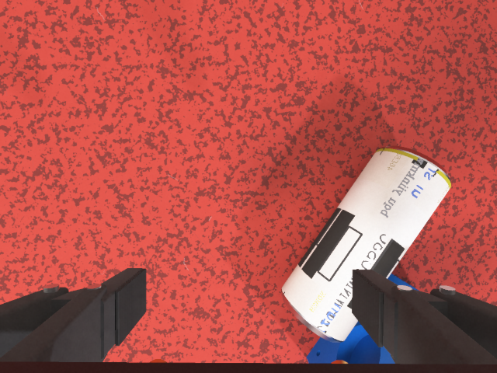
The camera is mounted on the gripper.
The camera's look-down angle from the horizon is 84°.
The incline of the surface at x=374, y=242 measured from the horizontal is 15°.
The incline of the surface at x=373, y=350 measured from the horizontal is 90°.
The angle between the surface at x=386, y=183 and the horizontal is 46°.
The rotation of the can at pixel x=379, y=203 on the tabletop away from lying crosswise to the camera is 55°.
